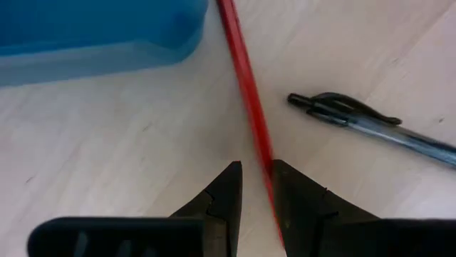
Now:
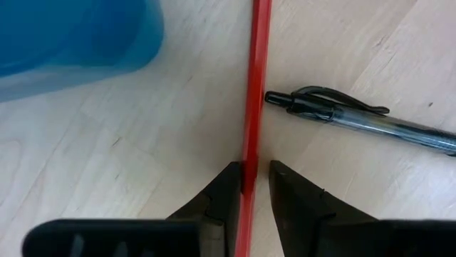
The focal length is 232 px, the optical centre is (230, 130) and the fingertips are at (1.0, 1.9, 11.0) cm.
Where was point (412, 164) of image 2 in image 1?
[422, 175]
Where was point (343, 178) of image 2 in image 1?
[354, 180]
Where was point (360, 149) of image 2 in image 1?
[373, 155]
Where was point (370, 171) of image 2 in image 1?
[380, 176]
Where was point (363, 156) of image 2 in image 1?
[374, 161]
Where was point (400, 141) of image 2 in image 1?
[411, 151]
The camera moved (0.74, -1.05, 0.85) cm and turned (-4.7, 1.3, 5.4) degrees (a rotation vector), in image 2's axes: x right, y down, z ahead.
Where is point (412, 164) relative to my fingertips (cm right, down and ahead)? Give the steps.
Same point in image 1: (422, 175)
Lens distortion: small
Without the rotation = (422, 175) rotated by (4.7, -1.3, -5.4) degrees = (414, 137)
Disparity in y = 137 - 164 = -27 px
Pixels from centre = 137 - 130 = 7 px
Depth = (focal length * move down - pixels from centre * move ahead) / disparity = (232 * (-1.05) - 7 * 0.85) / (-27) = (-243.6 - 5.95) / (-27) = -249.55 / (-27) = 9.2 cm
Right of the camera = (x - centre x) * depth / focal length = (412 - 230) * 9.2 / 232 = 7.2 cm
Down from the camera = (y - centre y) * depth / focal length = (164 - 130) * 9.2 / 232 = 1.3 cm
From the fingertips = (right, down, depth) - fingertips = (7.2, 1.3, 9.2) - (1.0, 1.9, 11.0) = (6.2, -0.6, -1.8) cm
If I closed now, would that point be between the fingertips? no
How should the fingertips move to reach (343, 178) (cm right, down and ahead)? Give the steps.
Same point in image 1: (354, 180)
Lens distortion: small
Without the rotation = (354, 180) rotated by (4.7, -1.3, -5.4) degrees = (349, 149)
Disparity in y = 149 - 178 = -29 px
Pixels from centre = 149 - 130 = 19 px
Depth = (focal length * move down - pixels from centre * move ahead) / disparity = (232 * (-1.05) - 19 * 0.85) / (-29) = (-243.6 - 16.15) / (-29) = -259.75 / (-29) = 9.0 cm
Right of the camera = (x - centre x) * depth / focal length = (343 - 230) * 9.0 / 232 = 4.4 cm
Down from the camera = (y - centre y) * depth / focal length = (178 - 130) * 9.0 / 232 = 1.9 cm
From the fingertips = (right, down, depth) - fingertips = (4.4, 1.9, 9.0) - (1.0, 1.9, 11.0) = (3.4, 0.0, -2.0) cm
If I closed now, would that point be between the fingertips? maybe
